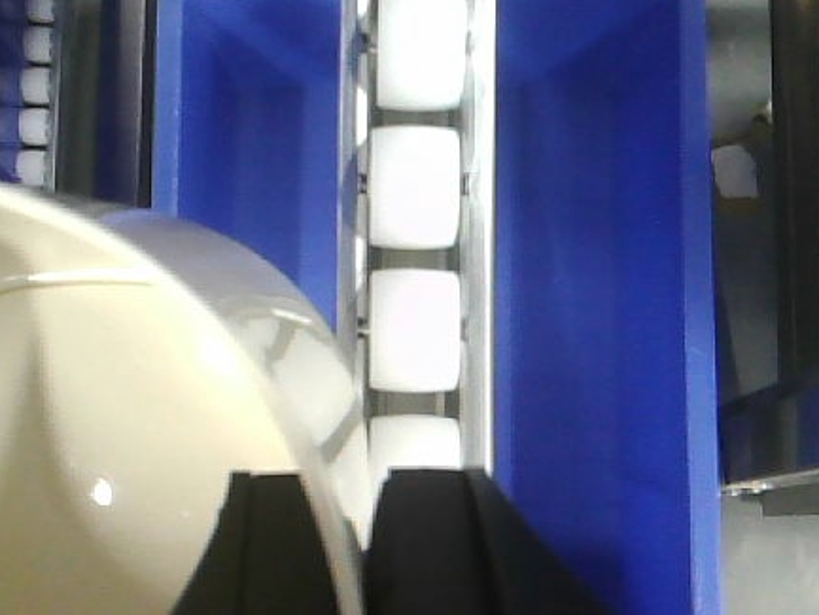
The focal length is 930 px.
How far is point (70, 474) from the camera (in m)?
0.17
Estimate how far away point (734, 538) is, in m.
1.18
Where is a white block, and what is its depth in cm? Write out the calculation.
Pixel: (415, 186)
Edges: (414, 125), (414, 248)
Size in the image = 248 - 125 = 123 px
Physical size: about 3.1 cm
Depth = focal length * physical size / size in the image = 930 * 3.1 / 123 = 23.4 cm
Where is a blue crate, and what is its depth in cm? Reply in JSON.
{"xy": [608, 451], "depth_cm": 66.6}
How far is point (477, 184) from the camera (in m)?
0.24
